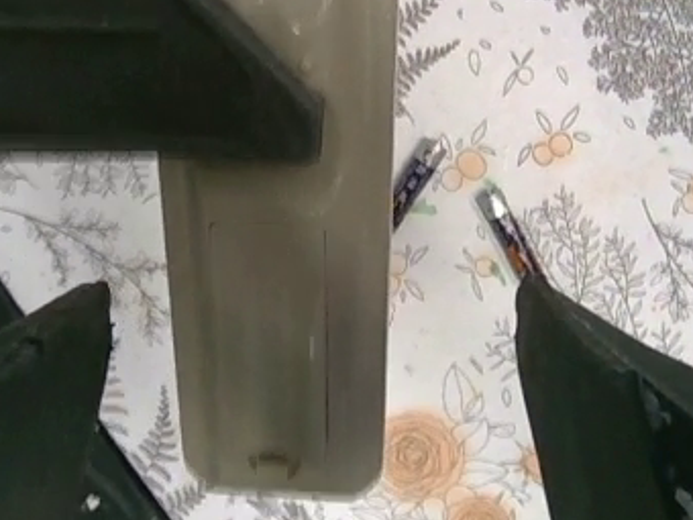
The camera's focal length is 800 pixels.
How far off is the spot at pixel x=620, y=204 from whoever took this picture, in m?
0.328m
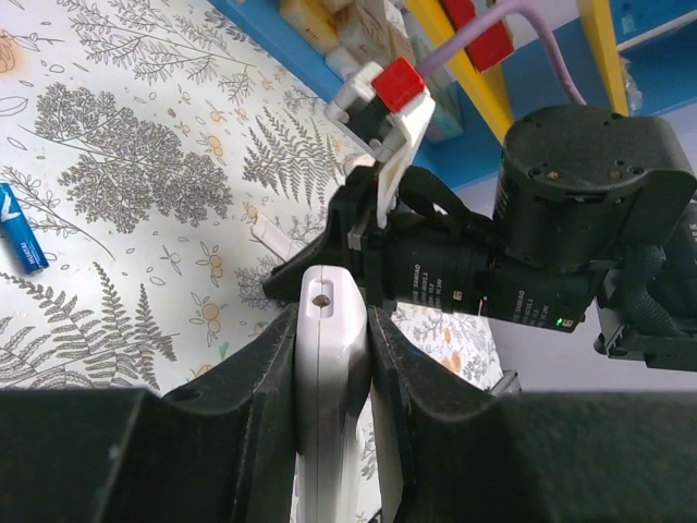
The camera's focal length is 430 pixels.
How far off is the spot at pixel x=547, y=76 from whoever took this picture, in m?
0.628m
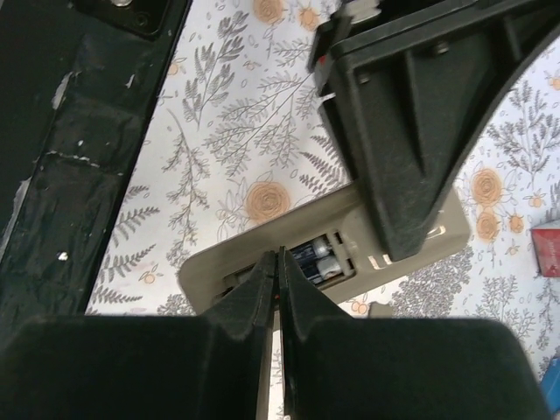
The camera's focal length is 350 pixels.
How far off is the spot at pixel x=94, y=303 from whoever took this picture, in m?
0.268m
